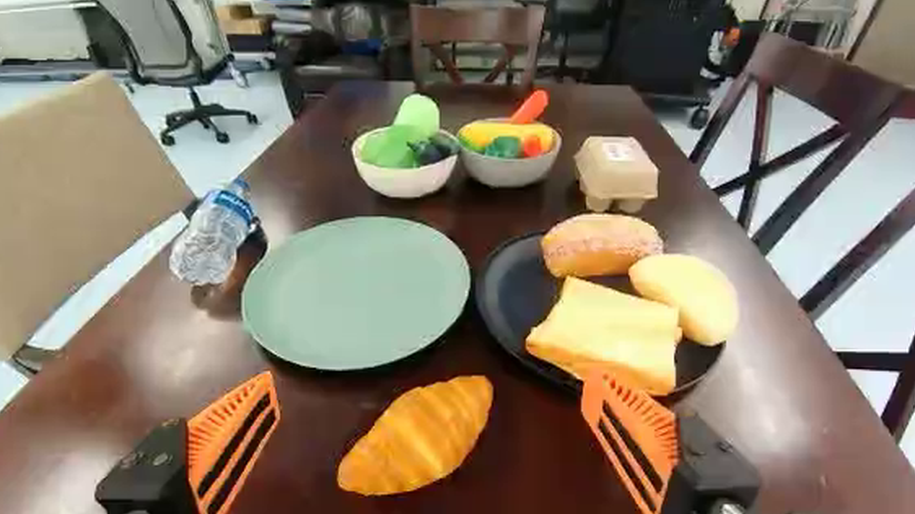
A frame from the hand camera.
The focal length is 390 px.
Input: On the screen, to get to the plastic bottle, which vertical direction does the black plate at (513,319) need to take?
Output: up
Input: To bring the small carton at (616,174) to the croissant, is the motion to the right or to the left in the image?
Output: left
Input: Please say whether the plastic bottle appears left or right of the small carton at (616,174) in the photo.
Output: left
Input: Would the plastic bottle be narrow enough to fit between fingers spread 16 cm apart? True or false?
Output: true
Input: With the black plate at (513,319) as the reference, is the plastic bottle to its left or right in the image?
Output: left
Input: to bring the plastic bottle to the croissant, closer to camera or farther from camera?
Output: closer
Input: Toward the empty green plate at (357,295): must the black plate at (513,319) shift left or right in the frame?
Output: left
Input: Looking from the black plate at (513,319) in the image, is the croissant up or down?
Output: down
